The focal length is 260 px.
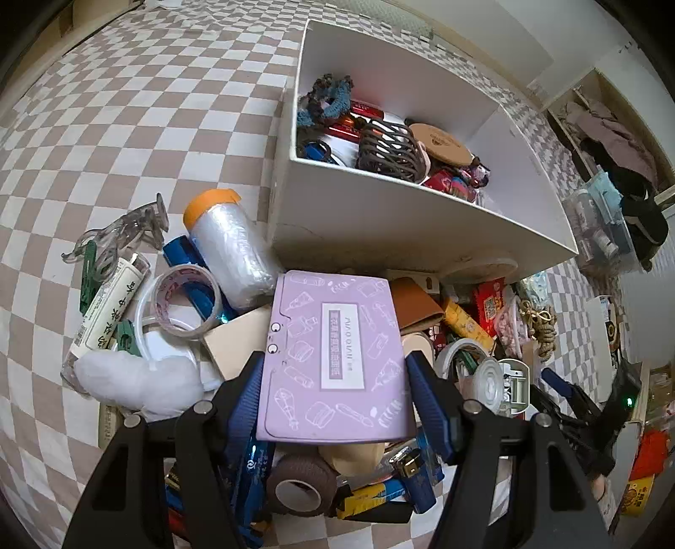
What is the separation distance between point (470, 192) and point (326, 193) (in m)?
0.25

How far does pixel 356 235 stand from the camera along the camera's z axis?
15.3 cm

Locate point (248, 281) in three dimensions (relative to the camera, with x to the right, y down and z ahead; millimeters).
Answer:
(-51, -5, 146)

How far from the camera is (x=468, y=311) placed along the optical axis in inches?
9.47

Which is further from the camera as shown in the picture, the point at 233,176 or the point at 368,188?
the point at 233,176

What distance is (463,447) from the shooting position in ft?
0.20

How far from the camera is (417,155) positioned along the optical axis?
0.785 feet

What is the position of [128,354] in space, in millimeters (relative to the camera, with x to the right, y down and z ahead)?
(-110, 35, 102)

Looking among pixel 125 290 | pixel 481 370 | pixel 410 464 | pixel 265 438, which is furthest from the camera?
pixel 481 370

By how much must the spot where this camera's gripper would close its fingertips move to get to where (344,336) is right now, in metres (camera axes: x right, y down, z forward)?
(0.005, -0.012, -0.008)

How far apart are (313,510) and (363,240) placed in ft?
0.59

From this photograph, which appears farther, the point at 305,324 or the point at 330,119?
the point at 330,119

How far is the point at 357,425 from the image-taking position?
0.09 m

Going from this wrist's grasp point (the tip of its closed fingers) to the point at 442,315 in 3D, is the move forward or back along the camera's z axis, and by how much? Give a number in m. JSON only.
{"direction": "forward", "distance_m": 0.046}

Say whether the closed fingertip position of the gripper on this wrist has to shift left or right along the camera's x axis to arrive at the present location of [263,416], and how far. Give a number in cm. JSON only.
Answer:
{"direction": "left", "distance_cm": 2.8}

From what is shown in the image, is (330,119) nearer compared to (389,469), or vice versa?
(389,469)

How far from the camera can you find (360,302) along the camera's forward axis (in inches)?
5.41

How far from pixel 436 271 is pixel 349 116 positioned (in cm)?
21.2

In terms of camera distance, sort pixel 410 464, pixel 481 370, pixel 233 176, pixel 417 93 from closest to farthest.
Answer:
pixel 410 464, pixel 481 370, pixel 233 176, pixel 417 93

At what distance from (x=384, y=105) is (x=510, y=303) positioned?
31.4 cm

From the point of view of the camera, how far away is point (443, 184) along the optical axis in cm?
26.5

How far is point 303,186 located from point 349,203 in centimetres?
2.6

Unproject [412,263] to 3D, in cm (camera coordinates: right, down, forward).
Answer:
(6.2, -2.1, 19.9)

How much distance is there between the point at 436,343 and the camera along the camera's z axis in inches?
8.53

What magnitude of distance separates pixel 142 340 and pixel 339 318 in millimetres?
118

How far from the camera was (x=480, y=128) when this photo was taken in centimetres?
31.3

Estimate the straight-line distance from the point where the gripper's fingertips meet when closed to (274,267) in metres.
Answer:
0.07
